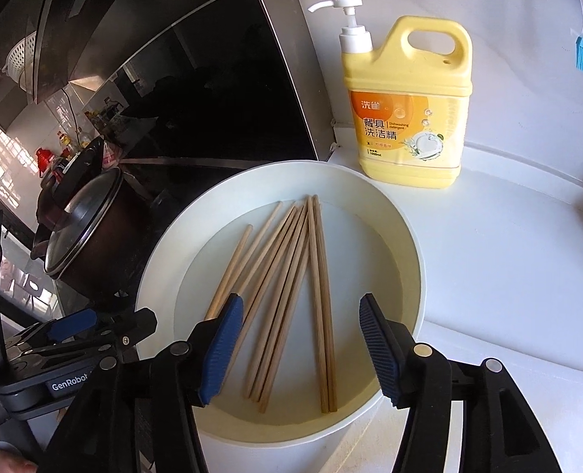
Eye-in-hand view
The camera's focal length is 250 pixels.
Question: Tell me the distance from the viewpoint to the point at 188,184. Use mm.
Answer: approximately 497 mm

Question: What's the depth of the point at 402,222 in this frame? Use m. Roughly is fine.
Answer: approximately 0.20 m

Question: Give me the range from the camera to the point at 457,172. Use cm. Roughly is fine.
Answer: approximately 26 cm

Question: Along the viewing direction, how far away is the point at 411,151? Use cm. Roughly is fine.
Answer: approximately 26 cm

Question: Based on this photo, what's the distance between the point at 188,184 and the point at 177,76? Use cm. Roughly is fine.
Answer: approximately 23 cm

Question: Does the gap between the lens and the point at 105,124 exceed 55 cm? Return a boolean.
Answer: true

